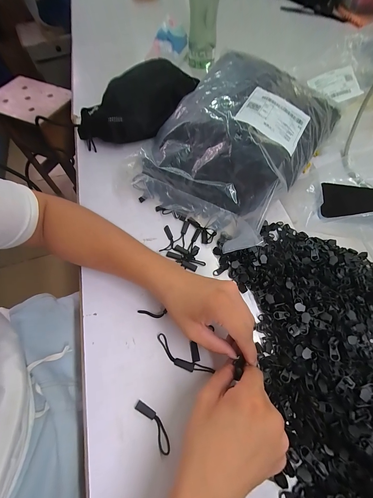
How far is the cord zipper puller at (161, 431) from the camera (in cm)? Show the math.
Edge pixels: (139, 399), (169, 452)
Physical size ~ 6.8 cm
Size in pixels = sqrt((169 - 139)**2 + (452 - 399)**2) = 61 px
Focal length ~ 220 px
Depth = focal length * physical size / size in pixels = 220 * 6.8 / 61 = 24.5 cm
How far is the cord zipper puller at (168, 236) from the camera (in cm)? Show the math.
Edge pixels: (167, 225), (161, 252)
Physical size ~ 4.4 cm
Size in pixels = sqrt((167 - 161)**2 + (252 - 225)**2) = 28 px
Depth = focal length * physical size / size in pixels = 220 * 4.4 / 28 = 34.6 cm
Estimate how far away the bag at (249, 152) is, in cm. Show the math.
Edge pixels: (284, 71), (188, 215)
Physical size ~ 29.8 cm
Size in pixels = sqrt((284 - 188)**2 + (215 - 71)**2) = 173 px
Depth = focal length * physical size / size in pixels = 220 * 29.8 / 173 = 37.9 cm
